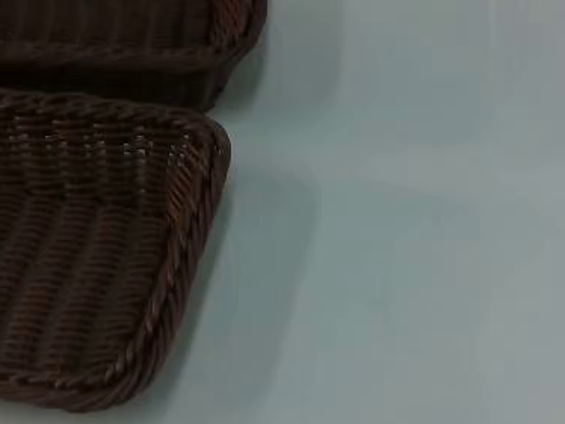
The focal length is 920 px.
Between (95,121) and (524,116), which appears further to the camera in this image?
(524,116)

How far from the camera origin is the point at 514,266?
1.670ft

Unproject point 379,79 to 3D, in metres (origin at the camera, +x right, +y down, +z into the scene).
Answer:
(0.064, -0.087, 0.627)

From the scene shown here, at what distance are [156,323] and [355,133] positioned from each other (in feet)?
0.753

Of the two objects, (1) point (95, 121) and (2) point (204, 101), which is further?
(2) point (204, 101)

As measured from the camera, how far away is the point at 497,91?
61.5cm

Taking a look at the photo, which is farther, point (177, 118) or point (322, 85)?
point (322, 85)

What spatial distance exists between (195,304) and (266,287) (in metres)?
0.040

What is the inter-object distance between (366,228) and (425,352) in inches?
3.56

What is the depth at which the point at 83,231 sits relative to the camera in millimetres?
514

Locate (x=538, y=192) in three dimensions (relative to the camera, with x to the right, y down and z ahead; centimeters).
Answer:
(14.7, -1.0, 54.9)

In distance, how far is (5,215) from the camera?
1.717 feet

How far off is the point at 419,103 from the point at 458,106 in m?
0.024

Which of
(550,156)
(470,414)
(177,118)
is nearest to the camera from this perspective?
(470,414)

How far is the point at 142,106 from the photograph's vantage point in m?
0.510

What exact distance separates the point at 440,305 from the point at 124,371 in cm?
18.2

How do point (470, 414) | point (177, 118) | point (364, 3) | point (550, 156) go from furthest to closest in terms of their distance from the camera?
point (364, 3)
point (550, 156)
point (177, 118)
point (470, 414)

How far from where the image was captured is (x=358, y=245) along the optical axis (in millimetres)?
522

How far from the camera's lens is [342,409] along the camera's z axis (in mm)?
444

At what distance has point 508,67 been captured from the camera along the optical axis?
0.632 m

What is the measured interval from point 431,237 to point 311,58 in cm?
18.0

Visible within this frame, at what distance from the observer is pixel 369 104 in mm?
608

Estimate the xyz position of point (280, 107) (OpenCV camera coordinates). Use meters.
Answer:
(-0.002, -0.067, 0.608)
